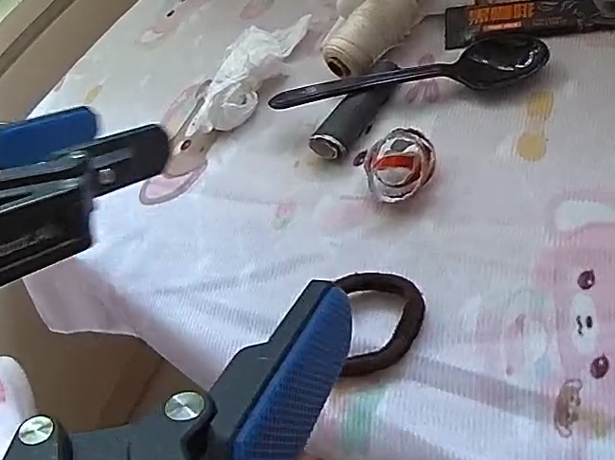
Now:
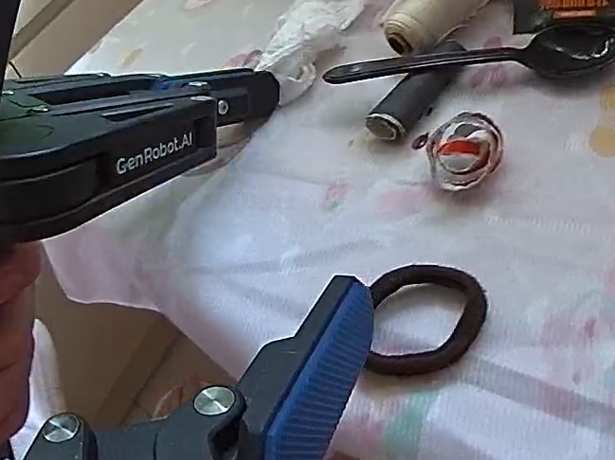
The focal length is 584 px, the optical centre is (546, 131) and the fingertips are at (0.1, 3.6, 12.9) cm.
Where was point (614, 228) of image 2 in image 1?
[541, 228]
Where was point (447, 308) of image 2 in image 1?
[388, 312]
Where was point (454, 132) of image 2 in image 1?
[389, 147]
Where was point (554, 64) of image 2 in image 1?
[482, 77]
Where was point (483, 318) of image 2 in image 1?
[421, 319]
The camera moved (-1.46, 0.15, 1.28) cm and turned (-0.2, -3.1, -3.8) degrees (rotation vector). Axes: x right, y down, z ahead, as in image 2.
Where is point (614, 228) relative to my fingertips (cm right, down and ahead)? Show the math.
Match in image 1: (541, 228)
Lens distortion: small
With the camera's turn undone = (541, 228) rotated by (0.2, 3.1, 3.8) degrees = (566, 226)
Parallax in x = 566 - 614 = -48 px
Pixels from centre = 566 - 546 = 20 px
Depth = (focal length · move right - pixels from centre · move ahead) / parallax = (584 · (-1.46) - 20 · 1.28) / (-48) = (-852.64 - 25.6) / (-48) = -878.24 / (-48) = 18.3 cm
Right of the camera = (x - centre x) · depth / focal length = (614 - 546) · 18.3 / 584 = 2.1 cm
Down from the camera = (y - centre y) · depth / focal length = (228 - 131) · 18.3 / 584 = 3.0 cm
Offset = (right, down, depth) - fingertips = (2.1, 3.0, 18.3) - (0.1, 3.6, 12.9) = (2.0, -0.6, 5.4) cm
Would closing now pinch that exact spot? no
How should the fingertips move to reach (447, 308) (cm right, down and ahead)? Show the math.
Match in image 1: (388, 312)
Lens distortion: too large to triangulate
Depth by eye ≈ 16.3 cm
Right of the camera ≈ -2.9 cm
Down from the camera ≈ 5.2 cm
Offset = (right, down, depth) - fingertips = (-2.9, 5.2, 16.3) - (0.1, 3.6, 12.9) = (-3.0, 1.6, 3.4) cm
Would closing now pinch that exact spot? no
